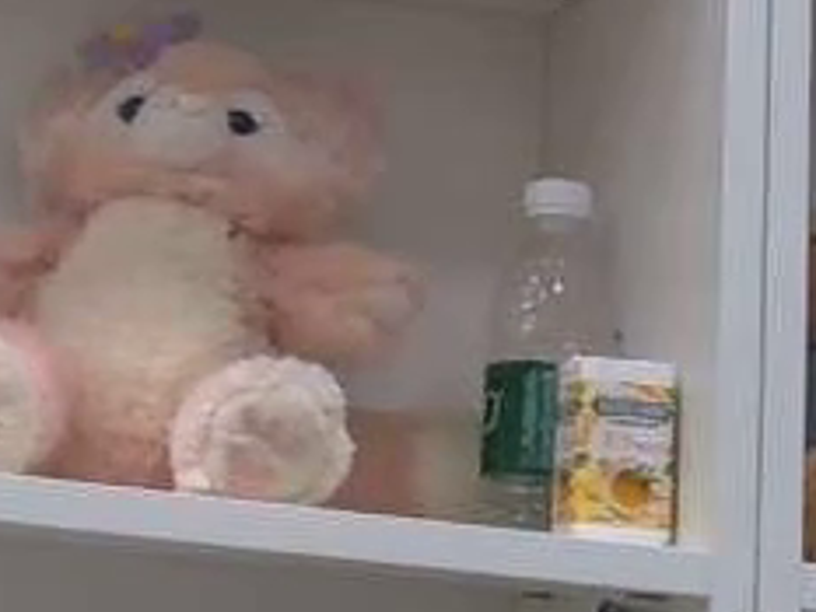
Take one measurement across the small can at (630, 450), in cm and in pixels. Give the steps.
Physical size ≈ 4.9 cm
Opposite edges: (559, 448), (678, 452)
Size in the image = √((678 - 559)² + (452 - 448)²) = 119 px
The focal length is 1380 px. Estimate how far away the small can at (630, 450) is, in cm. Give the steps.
Distance from the camera = focal length × physical size / size in the image = 1380 × 4.9 / 119 = 56.8 cm
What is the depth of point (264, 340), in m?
0.66
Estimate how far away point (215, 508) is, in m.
0.52
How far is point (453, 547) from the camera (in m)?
0.53
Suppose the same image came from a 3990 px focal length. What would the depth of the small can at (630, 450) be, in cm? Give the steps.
Distance from the camera = focal length × physical size / size in the image = 3990 × 4.9 / 119 = 164.3 cm
